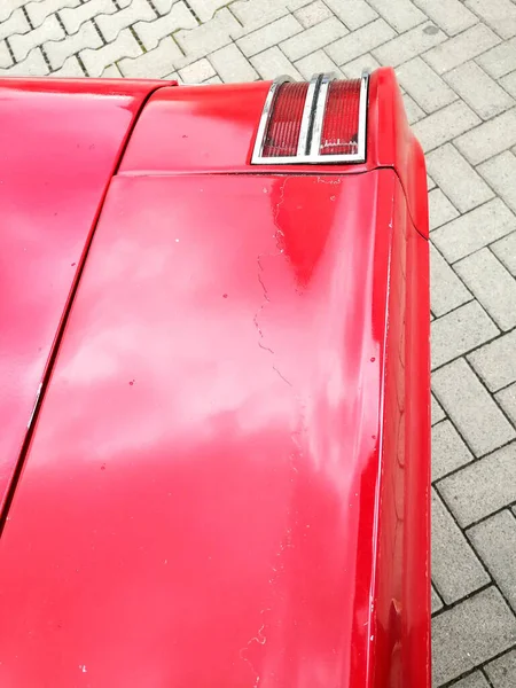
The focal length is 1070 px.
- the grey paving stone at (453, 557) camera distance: 1.95 metres
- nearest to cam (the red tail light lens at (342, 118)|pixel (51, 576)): pixel (51, 576)
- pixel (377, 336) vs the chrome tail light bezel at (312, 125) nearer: pixel (377, 336)
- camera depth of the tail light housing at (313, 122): 1.56 metres
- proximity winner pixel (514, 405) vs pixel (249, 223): pixel (249, 223)
